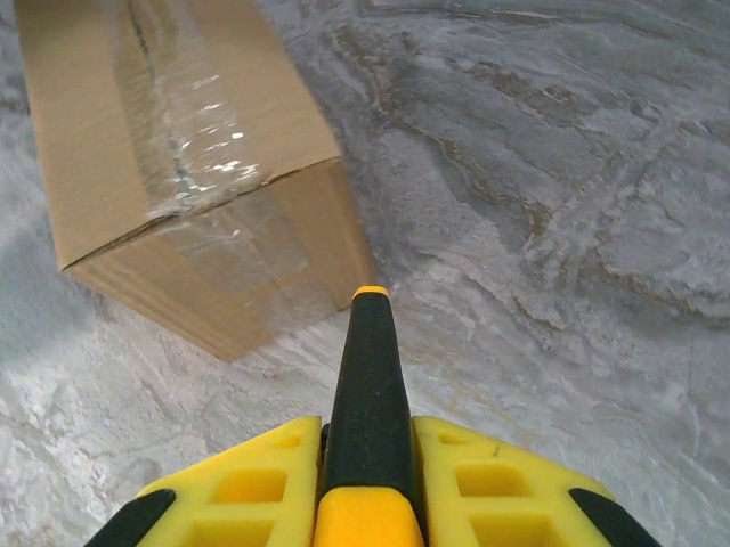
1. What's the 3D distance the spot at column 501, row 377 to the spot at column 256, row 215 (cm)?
About 20.1 cm
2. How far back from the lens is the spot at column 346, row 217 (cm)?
About 23.2 cm
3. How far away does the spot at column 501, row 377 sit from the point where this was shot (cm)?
About 30.6 cm
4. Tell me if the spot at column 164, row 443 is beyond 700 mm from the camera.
No
